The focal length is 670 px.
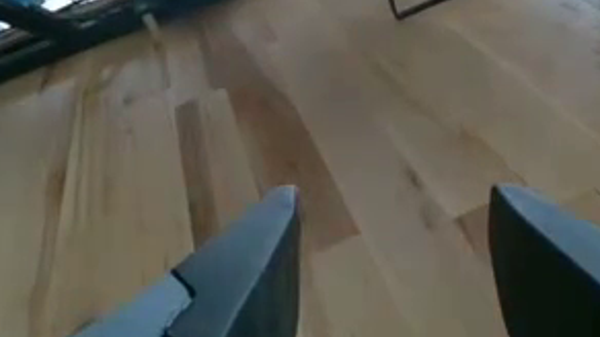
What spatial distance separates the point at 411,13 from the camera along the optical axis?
53.7 centimetres

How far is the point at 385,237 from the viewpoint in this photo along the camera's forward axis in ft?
1.13

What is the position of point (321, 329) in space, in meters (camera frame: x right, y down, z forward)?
(0.010, 0.072, 0.311)

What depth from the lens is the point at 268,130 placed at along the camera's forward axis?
464 millimetres

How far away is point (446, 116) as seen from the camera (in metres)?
0.41

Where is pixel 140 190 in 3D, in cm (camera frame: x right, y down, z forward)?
(-10.5, 1.3, 45.5)

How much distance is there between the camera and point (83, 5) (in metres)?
0.74

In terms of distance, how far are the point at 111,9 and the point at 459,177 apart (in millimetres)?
499

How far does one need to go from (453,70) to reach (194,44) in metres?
0.28

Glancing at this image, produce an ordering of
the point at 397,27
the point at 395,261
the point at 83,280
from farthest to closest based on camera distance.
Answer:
the point at 397,27 > the point at 83,280 > the point at 395,261

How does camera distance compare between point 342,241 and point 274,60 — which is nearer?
point 342,241

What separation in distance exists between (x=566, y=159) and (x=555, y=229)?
0.918ft

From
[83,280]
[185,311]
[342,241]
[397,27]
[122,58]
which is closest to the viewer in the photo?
[185,311]

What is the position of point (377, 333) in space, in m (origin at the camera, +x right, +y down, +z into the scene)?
(0.034, 0.072, 0.300)

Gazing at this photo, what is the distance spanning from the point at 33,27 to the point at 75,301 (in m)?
0.40

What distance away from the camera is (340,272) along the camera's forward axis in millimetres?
336

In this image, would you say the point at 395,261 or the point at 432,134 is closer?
the point at 395,261

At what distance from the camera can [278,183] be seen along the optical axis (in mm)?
411

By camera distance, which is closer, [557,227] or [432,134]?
[557,227]

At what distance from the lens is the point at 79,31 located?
706mm

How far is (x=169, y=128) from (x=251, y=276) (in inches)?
17.68

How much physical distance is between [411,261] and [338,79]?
20.0 cm

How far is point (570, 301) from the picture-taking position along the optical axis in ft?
0.26
